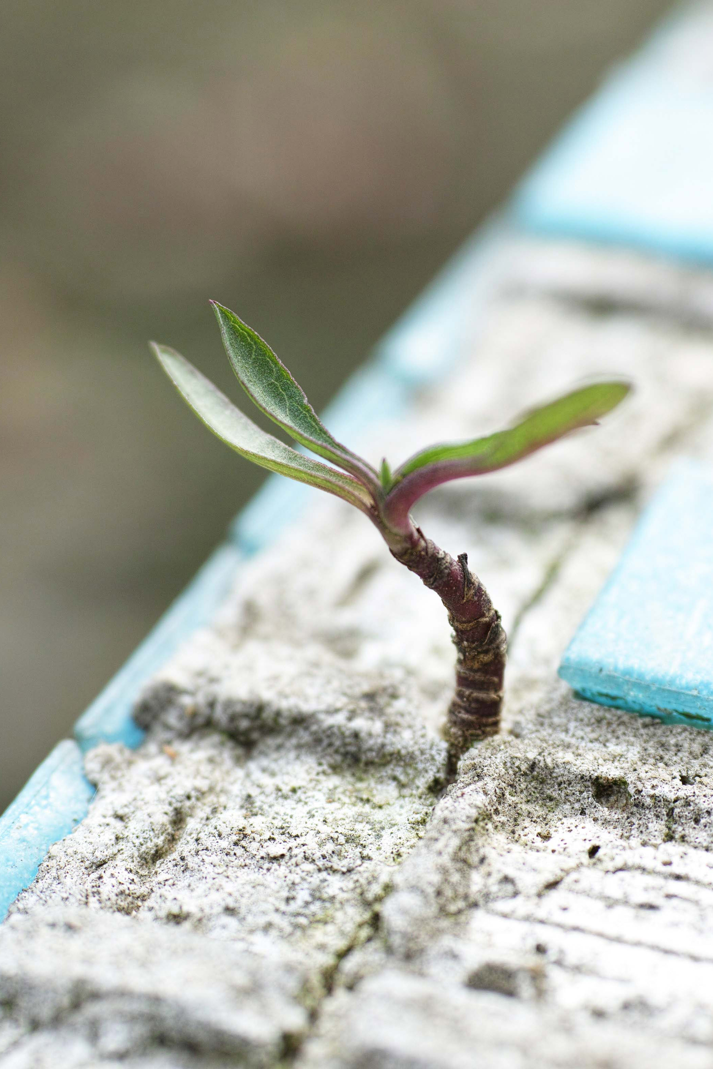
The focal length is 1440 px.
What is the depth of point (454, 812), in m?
0.13
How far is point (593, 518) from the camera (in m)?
0.18
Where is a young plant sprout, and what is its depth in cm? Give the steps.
Position in the image: (389, 494)
Endpoints: (213, 305), (505, 635)
Apparent size = √((505 - 213)² + (635 - 305)²) = 441 px
True size ≈ 4.0 cm
Distance from the camera = focal length · true size / apparent size = 1440 · 4.0 / 441 = 13.1 cm
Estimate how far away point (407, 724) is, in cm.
15.0
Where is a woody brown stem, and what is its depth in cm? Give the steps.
Position in the image: (466, 642)
Endpoints: (417, 528), (485, 738)
Apparent size = √((485 - 417)² + (738 - 528)²) = 221 px
True size ≈ 2.1 cm
Distance from the camera = focal length · true size / apparent size = 1440 · 2.1 / 221 = 13.7 cm
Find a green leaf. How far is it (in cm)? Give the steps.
Position in the image: (496, 448)
Endpoints: (381, 510), (628, 386)
Apparent size = √((628 - 381)² + (510 - 386)²) = 276 px
True size ≈ 2.3 cm
Distance from the camera = focal length · true size / apparent size = 1440 · 2.3 / 276 = 12.0 cm
